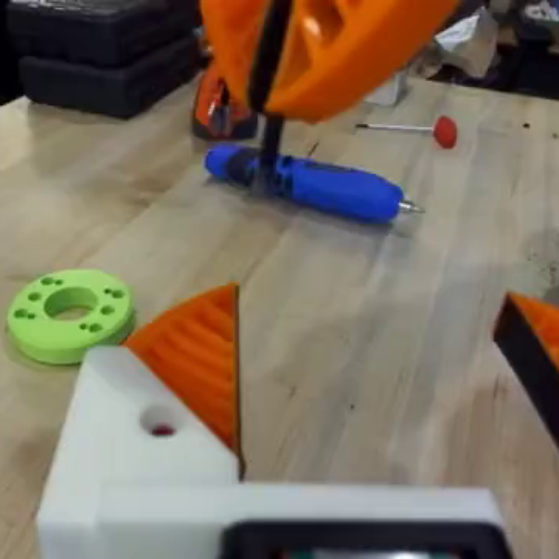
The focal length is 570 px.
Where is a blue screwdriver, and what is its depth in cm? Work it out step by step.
Pixel: (343, 191)
Edge pixels: (205, 157), (422, 211)
Size in the image = √((422 − 205)² + (211 − 157)²) = 224 px
True size ≈ 22.7 cm
Depth = focal length × true size ÷ size in the image = 570 × 22.7 ÷ 224 = 57.8 cm
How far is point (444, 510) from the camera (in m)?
0.100
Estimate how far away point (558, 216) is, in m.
0.574
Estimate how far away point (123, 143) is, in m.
0.682
